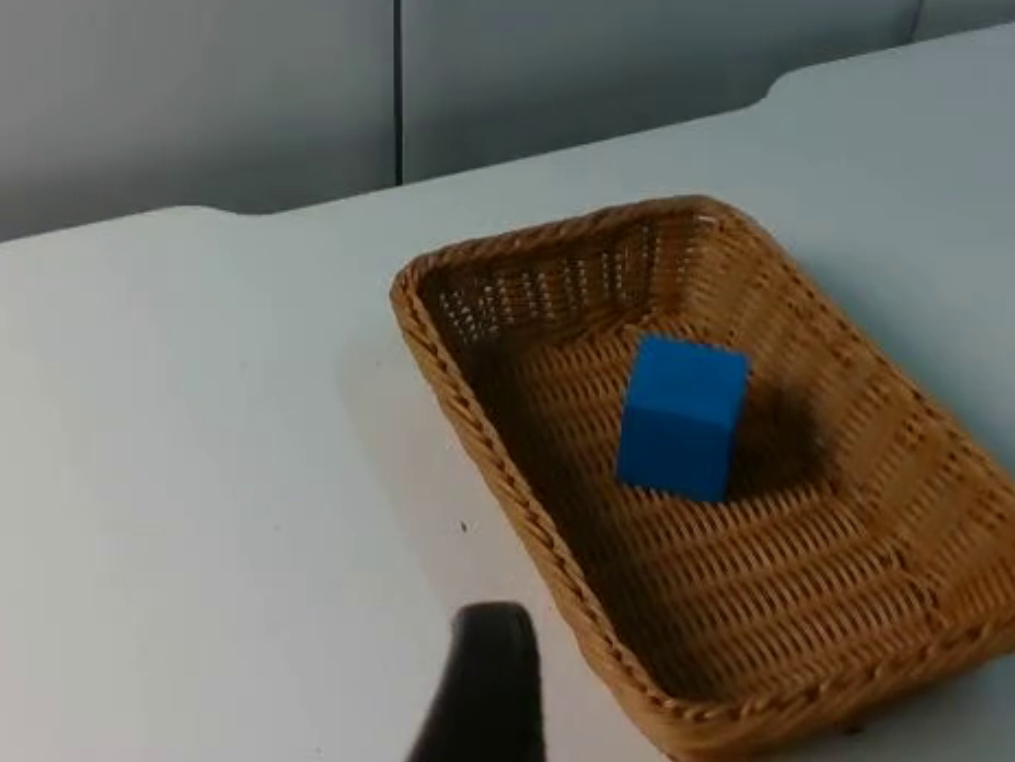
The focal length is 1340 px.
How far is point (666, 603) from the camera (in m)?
0.568
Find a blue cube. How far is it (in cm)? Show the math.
Location: (685, 390)
Endpoints: (666, 491), (694, 345)
Apparent size = sqrt((694 - 666)^2 + (491 - 345)^2) = 149 px
Real size: about 6.8 cm
Distance from the camera = focal length * real size / apparent size = 1340 * 6.8 / 149 = 61.2 cm
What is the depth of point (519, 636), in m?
0.112
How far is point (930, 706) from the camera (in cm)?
54.4
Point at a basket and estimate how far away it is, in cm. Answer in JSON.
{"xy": [871, 563], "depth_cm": 58.2}
